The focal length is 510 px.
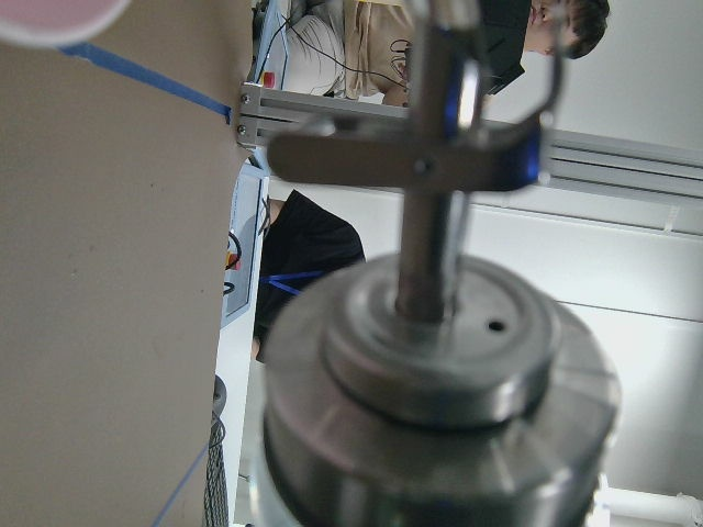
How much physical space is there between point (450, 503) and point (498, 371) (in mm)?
31

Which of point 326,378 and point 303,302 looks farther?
point 303,302

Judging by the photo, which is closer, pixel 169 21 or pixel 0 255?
pixel 0 255

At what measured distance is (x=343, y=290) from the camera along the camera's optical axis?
0.150m

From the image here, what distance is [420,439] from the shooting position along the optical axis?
0.116 m

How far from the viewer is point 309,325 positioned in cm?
14.6

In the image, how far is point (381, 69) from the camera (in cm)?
155.4

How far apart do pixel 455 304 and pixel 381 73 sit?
1538 mm

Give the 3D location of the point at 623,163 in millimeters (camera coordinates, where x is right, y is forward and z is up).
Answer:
(288, 541, 105)

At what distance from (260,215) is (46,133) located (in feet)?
3.040

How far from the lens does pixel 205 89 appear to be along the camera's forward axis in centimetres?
45.7

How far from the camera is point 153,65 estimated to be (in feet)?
1.152

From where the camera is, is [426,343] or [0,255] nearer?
[426,343]

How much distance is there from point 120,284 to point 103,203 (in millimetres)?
63

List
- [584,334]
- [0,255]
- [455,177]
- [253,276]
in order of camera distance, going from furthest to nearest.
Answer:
[253,276] → [0,255] → [584,334] → [455,177]

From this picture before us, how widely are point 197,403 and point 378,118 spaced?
1.224ft

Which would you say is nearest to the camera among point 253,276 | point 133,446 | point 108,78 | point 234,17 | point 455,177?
point 455,177

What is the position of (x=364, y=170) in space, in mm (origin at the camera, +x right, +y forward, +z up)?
(3, 126, 23)

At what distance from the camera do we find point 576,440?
115 millimetres

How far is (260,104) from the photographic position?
0.547 meters

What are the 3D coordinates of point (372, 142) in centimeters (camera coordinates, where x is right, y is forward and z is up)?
(0.5, 12.3, 2.9)

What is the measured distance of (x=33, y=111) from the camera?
23.9 centimetres

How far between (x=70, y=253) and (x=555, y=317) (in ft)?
0.855
